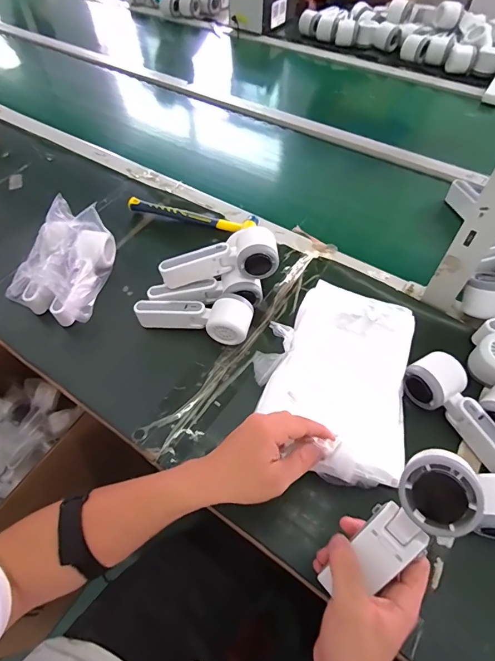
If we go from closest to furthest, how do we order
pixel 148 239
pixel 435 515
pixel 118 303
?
pixel 435 515, pixel 118 303, pixel 148 239

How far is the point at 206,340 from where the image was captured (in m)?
0.576

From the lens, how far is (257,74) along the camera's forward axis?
51.18 inches

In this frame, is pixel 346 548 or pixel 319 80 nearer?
pixel 346 548

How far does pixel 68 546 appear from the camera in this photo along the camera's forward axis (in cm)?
34.8

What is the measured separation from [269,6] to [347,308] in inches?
42.31

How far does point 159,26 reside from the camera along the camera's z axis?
4.457 feet

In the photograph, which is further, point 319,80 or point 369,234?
point 319,80

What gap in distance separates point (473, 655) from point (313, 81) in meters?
1.888

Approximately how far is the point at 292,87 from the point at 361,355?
1.633m

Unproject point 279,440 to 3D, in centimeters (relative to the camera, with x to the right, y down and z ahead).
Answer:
(2.9, 10.2, 36.7)

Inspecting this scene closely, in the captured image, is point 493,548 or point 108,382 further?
point 108,382

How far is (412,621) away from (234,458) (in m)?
0.189

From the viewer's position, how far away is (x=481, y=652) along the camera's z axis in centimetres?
39.1

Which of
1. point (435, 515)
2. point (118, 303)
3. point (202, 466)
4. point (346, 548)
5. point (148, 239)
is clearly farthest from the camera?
point (148, 239)

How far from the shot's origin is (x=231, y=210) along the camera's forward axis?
74.5 centimetres

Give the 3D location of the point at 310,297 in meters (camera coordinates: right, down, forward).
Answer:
(0.085, -0.045, 0.542)

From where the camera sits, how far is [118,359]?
2.148 ft

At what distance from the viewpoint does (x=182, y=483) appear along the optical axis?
0.377m

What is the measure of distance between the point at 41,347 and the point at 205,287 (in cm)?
27.5

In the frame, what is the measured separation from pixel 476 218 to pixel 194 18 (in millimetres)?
1256

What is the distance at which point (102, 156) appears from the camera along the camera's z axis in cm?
82.1

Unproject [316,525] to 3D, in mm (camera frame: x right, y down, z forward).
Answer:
(77, 217, 441)
